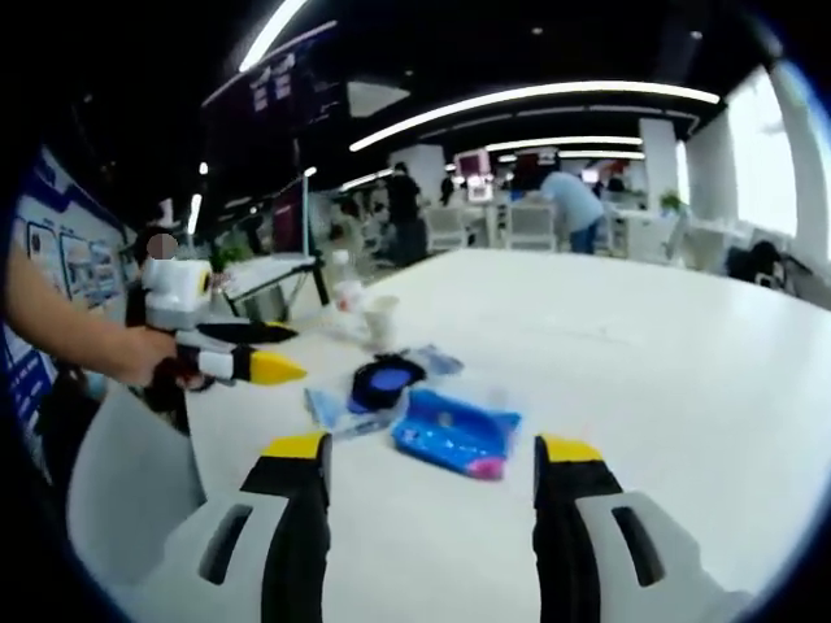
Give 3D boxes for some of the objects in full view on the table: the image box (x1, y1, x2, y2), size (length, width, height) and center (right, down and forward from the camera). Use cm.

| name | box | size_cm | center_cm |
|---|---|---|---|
| blue plastic packet | [392, 388, 522, 480] | [12.3, 6.3, 4.3] | [3.8, 12.8, 26.2] |

